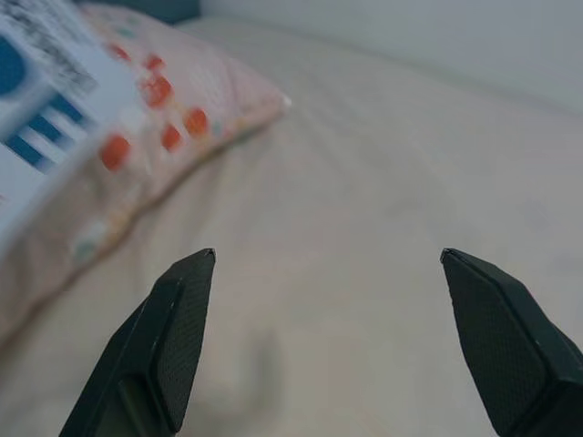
how far between pixel x=93, y=85 and pixel x=70, y=342
Report lengths in cm. Reply in plain English.
Answer: roughly 20.8 cm
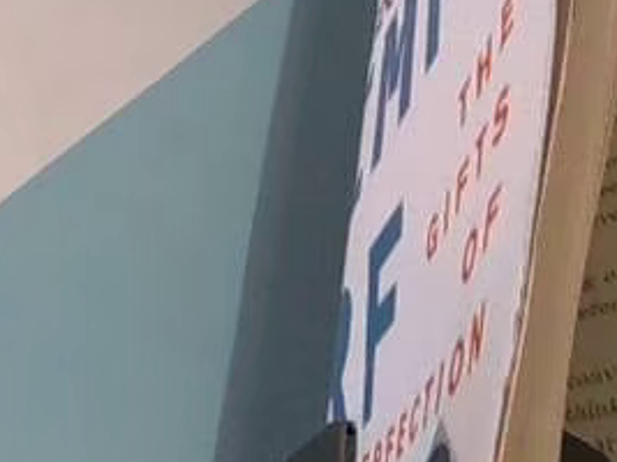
how far between pixel x=172, y=236 and pixel x=525, y=229
Report lengths in cm. Reply in plain English.
Answer: roughly 76.8 cm
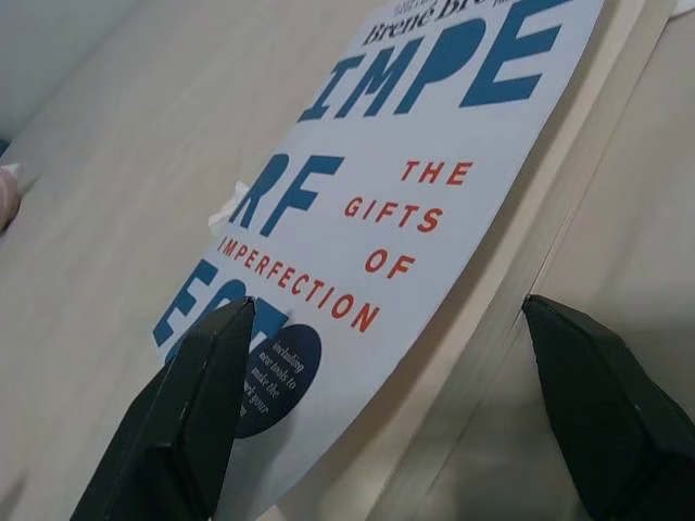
how far between pixel x=432, y=240 and pixel x=50, y=299
Report lengths in cm. Reply in plain English.
Answer: roughly 35.3 cm
